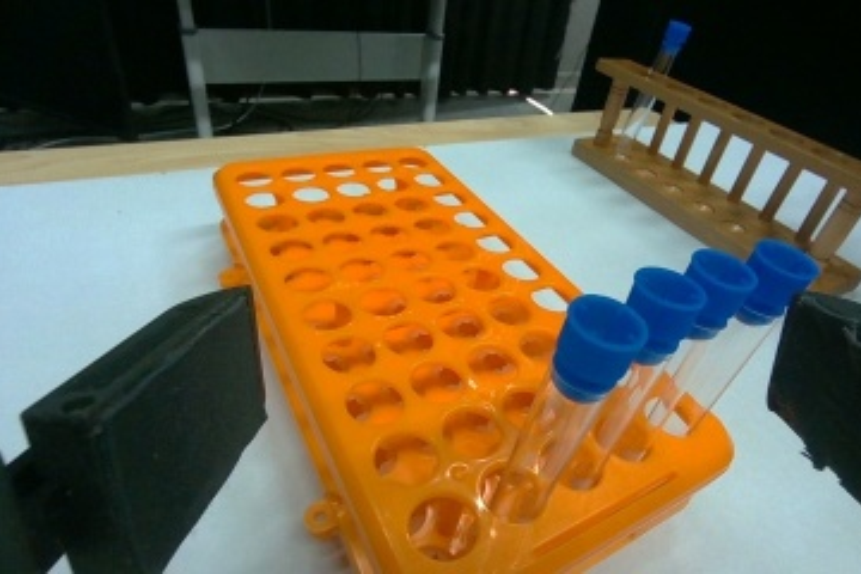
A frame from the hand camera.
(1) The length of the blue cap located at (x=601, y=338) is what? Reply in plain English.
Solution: Around 0.022 m, longest side.
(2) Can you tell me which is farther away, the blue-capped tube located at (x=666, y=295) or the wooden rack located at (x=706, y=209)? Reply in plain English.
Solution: I'd go with the wooden rack.
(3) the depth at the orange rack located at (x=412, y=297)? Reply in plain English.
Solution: Maybe 0.207 m.
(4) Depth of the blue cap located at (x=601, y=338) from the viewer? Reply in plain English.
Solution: Looks like 0.107 m.
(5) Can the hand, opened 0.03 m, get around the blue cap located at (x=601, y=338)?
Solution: yes
